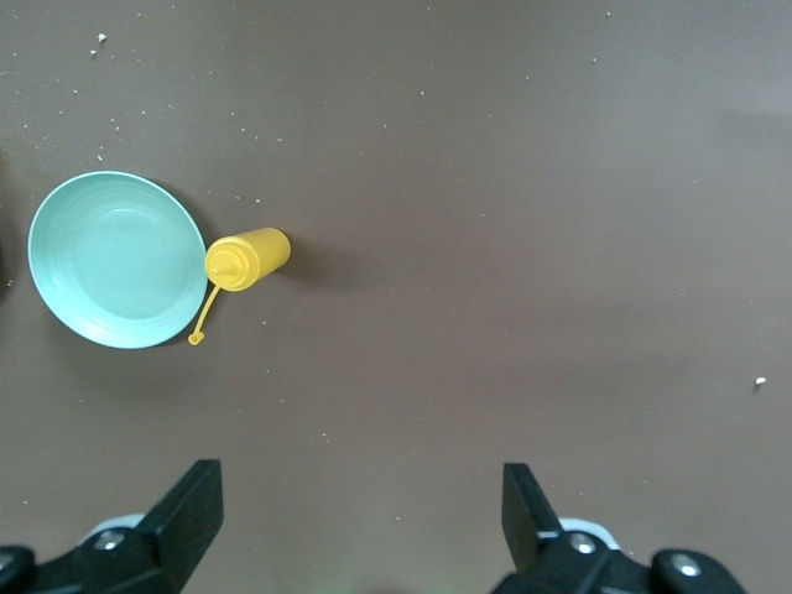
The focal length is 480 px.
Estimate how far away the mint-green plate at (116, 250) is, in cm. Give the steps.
Actual size ≈ 19.6 cm
Edges: (117, 172), (117, 347)
Size in pixels = 347 − 172 = 175 px
Distance from the camera = focal length × actual size ÷ size in pixels = 480 × 19.6 ÷ 175 = 53.8 cm
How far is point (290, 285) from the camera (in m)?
0.555
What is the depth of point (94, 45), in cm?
49.9
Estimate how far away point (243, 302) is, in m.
0.559
